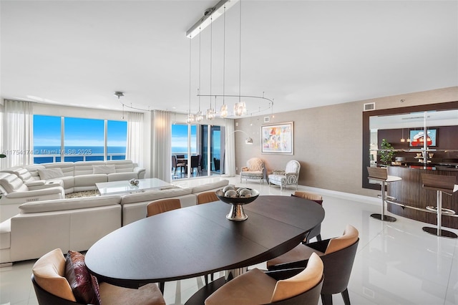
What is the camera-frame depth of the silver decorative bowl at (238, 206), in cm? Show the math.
Opposite edges: (215, 194), (259, 194)
Real span across the view: about 38.3 cm
Apparent span = 259 - 215 = 44 px
Focal length: about 210 px
Distance from the camera = focal length * real span / apparent span = 210 * 38.3 / 44 = 182.8 cm
